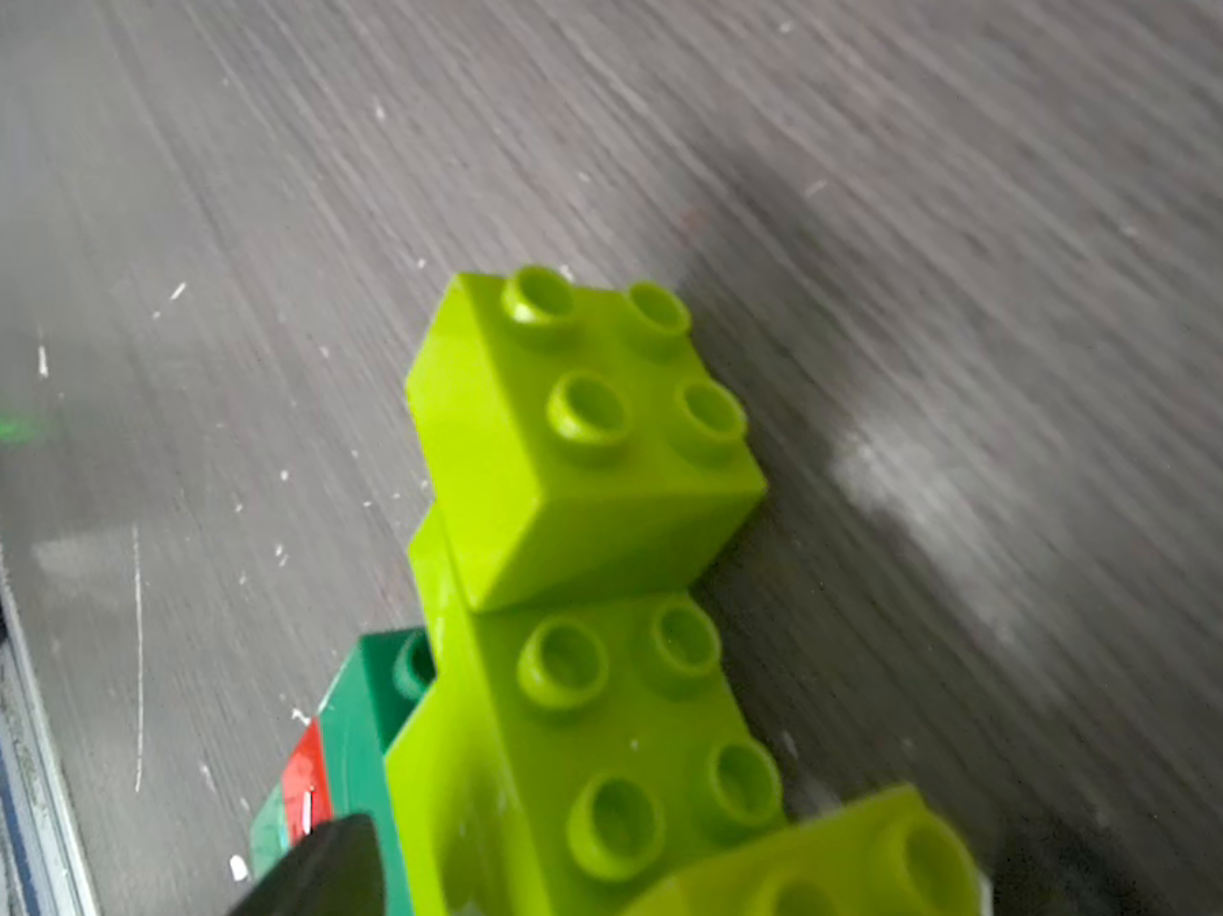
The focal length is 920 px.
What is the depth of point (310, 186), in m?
0.19
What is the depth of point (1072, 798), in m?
0.10
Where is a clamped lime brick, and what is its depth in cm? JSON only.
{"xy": [595, 473], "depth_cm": 9.5}
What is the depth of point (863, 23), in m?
0.11
